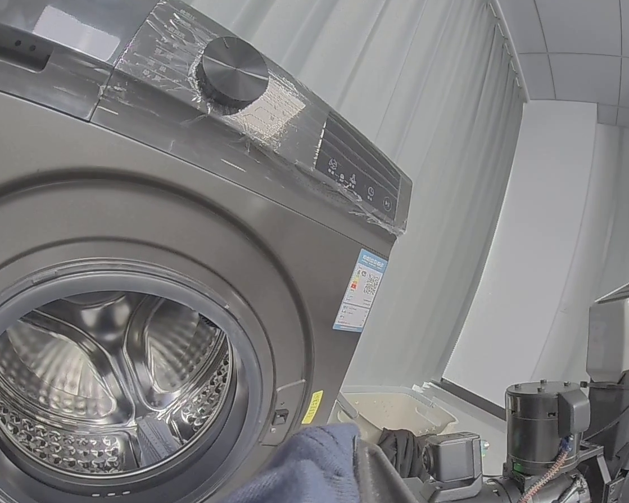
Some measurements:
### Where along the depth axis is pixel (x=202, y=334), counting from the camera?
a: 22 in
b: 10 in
a

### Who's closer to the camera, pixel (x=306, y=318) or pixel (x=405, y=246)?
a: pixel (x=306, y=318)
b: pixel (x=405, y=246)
a

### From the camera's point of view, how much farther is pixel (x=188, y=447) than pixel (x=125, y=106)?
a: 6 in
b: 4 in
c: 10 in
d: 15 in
a

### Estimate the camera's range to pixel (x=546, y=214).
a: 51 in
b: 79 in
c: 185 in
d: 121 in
b

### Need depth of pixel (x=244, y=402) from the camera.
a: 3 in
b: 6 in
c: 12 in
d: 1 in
c

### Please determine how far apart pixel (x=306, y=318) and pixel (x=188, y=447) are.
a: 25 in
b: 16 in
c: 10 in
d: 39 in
c

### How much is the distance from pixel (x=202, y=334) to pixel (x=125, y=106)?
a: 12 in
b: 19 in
b

